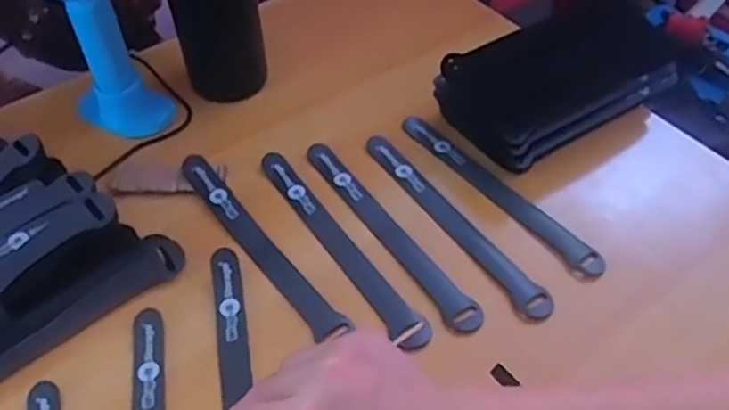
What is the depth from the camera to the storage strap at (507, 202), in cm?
50.1
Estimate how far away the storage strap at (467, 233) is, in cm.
48.7
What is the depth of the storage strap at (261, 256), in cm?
47.4
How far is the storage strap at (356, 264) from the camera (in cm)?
47.5
